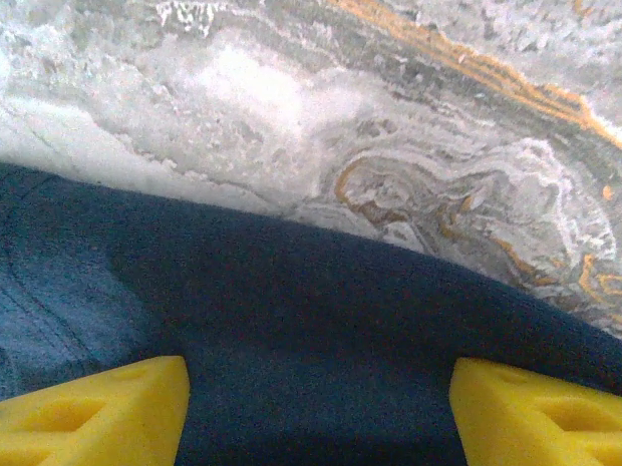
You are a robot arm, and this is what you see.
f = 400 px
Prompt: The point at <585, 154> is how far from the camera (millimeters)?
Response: ~77 mm

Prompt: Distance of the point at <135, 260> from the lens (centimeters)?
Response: ~9.0 cm

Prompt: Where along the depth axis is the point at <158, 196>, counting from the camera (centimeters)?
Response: ~9.1 cm

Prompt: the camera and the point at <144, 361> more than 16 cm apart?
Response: no

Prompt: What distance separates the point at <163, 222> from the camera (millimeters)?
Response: ~90 mm

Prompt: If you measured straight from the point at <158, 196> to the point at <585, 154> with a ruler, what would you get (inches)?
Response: ~3.6 in

